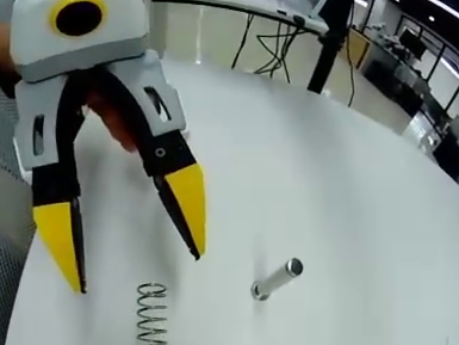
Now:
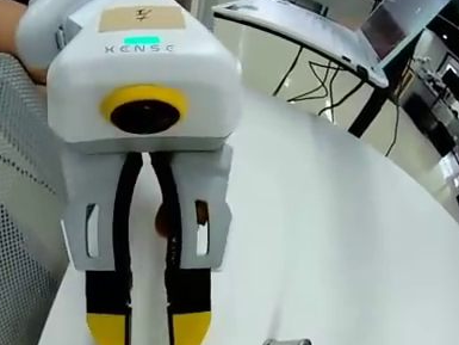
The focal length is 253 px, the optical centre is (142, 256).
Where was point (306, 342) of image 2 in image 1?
[295, 261]
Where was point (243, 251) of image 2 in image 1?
[211, 200]
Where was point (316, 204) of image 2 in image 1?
[280, 152]
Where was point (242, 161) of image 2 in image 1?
[198, 124]
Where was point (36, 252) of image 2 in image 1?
[3, 237]
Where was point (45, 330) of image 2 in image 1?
[18, 310]
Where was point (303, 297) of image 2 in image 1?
[285, 238]
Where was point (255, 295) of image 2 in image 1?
[232, 241]
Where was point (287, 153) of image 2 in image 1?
[243, 112]
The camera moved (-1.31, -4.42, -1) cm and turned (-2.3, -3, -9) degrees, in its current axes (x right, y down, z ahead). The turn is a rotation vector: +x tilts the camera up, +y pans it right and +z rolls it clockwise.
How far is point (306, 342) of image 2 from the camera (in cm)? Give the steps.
Match in image 1: (295, 261)
Lens distortion: too large to triangulate
Estimated depth ≈ 14.1 cm
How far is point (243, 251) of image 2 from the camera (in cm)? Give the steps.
Match in image 1: (211, 200)
Lens distortion: too large to triangulate
Estimated depth ≈ 23.0 cm
